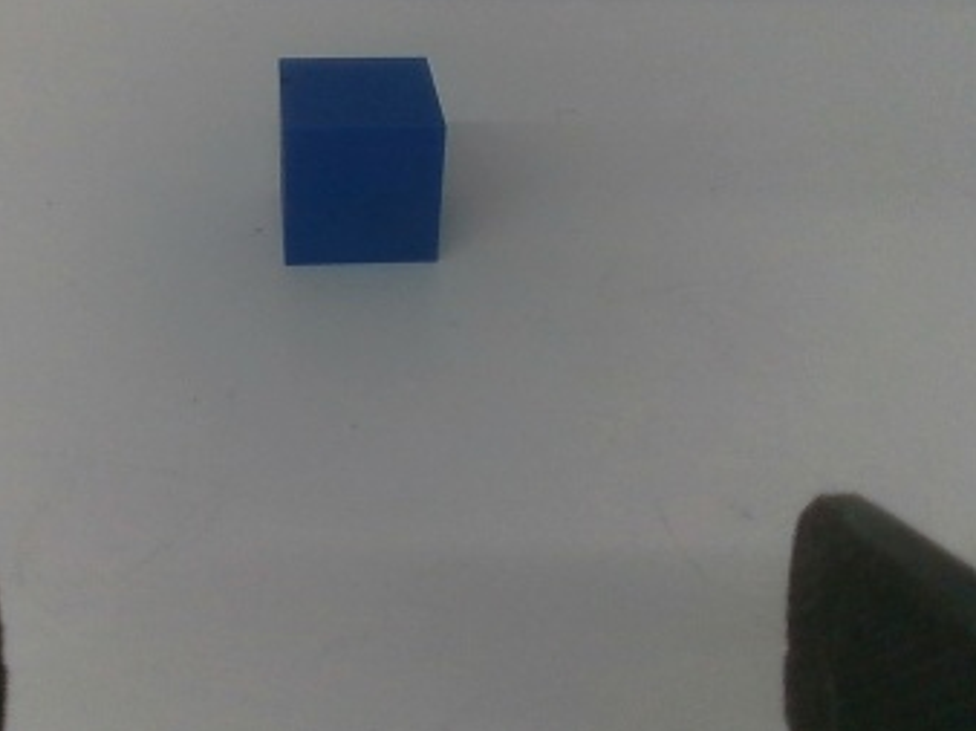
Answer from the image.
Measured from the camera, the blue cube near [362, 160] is 408 millimeters away.
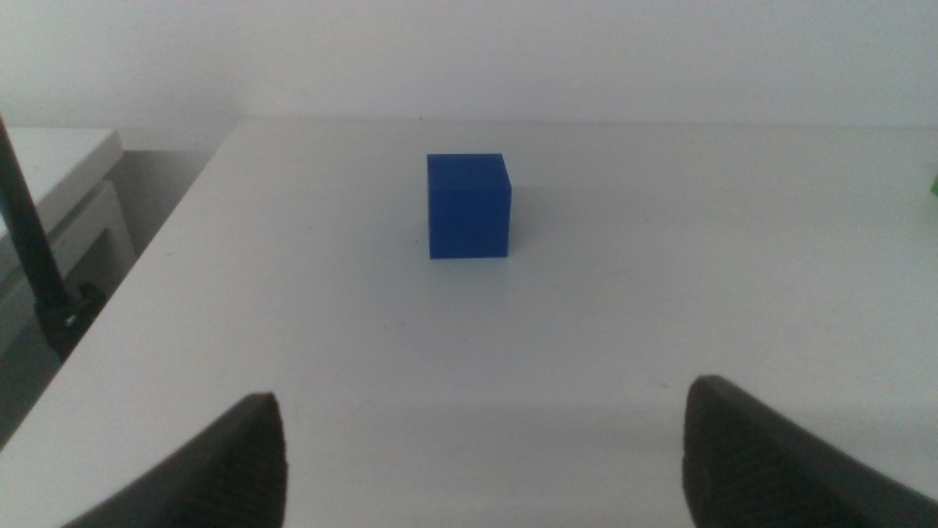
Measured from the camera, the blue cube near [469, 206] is 409 millimeters away.
